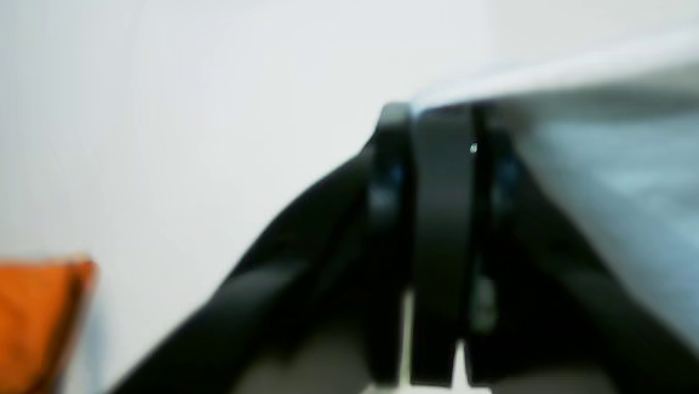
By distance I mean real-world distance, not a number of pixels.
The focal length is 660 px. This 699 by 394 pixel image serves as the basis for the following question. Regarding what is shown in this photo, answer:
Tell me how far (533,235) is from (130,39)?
0.518m

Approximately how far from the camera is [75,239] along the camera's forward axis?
54.1 cm

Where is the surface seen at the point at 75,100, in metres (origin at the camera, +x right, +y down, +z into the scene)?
(-0.223, -0.081, 0.580)

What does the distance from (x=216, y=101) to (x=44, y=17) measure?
0.274m

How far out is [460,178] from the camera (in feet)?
0.318

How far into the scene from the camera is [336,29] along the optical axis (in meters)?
0.413

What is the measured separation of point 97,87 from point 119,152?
71 millimetres

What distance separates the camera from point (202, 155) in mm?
467

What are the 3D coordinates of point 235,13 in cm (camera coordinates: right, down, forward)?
(-7.8, -12.9, 47.5)

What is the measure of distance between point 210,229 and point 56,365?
17.6cm

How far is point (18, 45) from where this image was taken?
2.166 ft

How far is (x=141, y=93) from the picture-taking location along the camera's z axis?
524 mm

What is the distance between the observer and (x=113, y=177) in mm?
526

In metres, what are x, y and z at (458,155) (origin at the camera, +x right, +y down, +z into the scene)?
(0.017, -0.006, 0.099)

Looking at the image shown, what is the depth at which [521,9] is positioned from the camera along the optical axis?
13.44 inches

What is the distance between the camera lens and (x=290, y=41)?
43.7 centimetres
